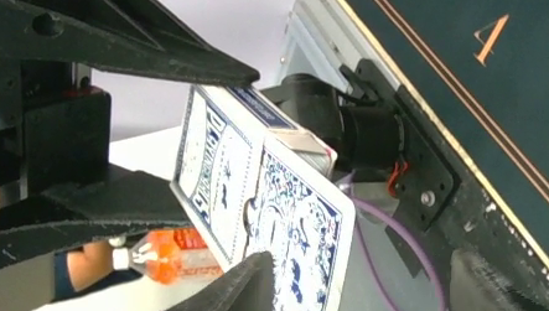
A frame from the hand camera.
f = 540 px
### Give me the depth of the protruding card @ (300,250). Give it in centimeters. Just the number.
17.0

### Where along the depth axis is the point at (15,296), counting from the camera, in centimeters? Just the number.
125.6

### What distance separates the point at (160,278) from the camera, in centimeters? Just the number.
84.8

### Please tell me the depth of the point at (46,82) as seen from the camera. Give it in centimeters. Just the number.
26.0

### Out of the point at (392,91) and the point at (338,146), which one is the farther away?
point at (392,91)

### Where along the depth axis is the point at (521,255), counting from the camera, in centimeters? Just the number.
39.2

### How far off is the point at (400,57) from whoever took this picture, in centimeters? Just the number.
53.6

